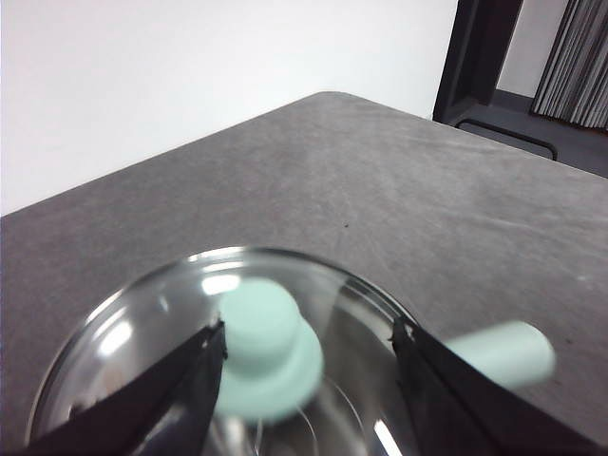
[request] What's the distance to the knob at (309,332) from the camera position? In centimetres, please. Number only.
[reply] 16.9
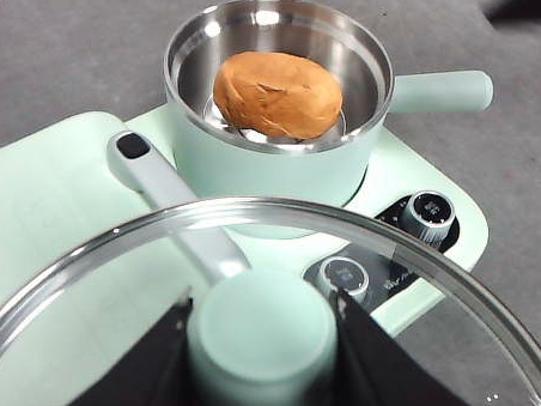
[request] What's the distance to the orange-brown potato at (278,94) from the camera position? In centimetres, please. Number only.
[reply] 34.8
